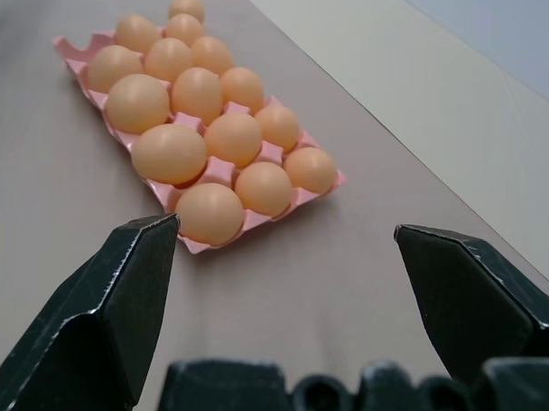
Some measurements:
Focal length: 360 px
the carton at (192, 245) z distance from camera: 8.2 in
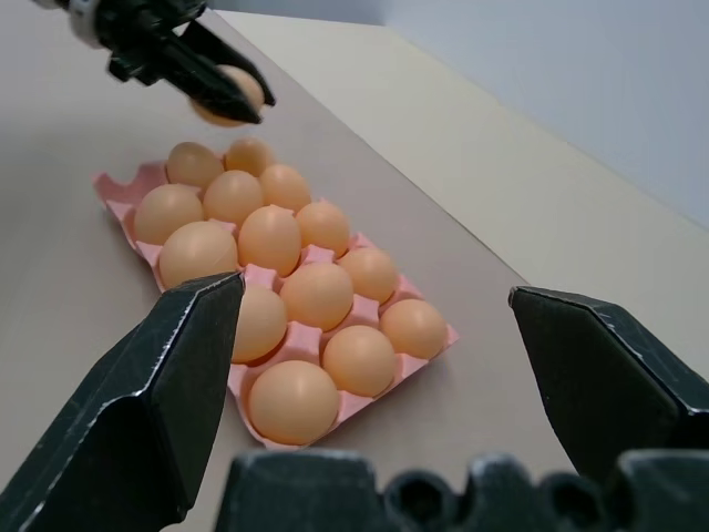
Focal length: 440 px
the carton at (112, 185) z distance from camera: 11.9 in
